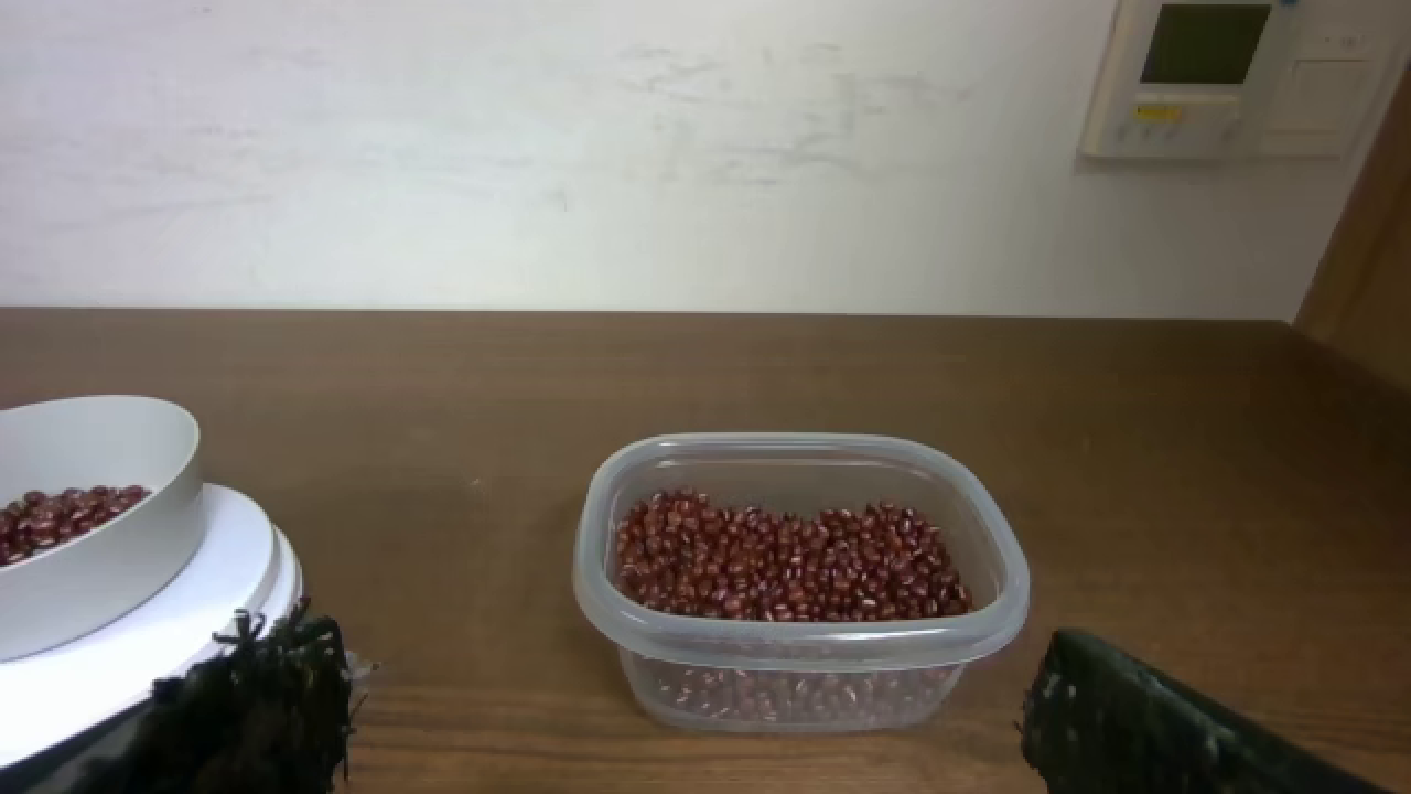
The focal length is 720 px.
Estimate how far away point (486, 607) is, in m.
0.33
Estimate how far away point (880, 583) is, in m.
0.29
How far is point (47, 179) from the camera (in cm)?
56.1
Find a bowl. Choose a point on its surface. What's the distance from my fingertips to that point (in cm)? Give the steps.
Where the fingertips would meet: at (697, 658), depth ≈ 9.5 cm
Bowl: at (845, 676), depth ≈ 24.4 cm
Forward = object depth - fingertip depth = 24.4 - 9.5 = 14.9 cm
Right of the fingertips ≈ 5.0 cm
Down from the fingertips ≈ 6.1 cm
Distance = √(forward² + right² + down²) = √(14.9² + 5.0² + 6.1²) = 16.9 cm
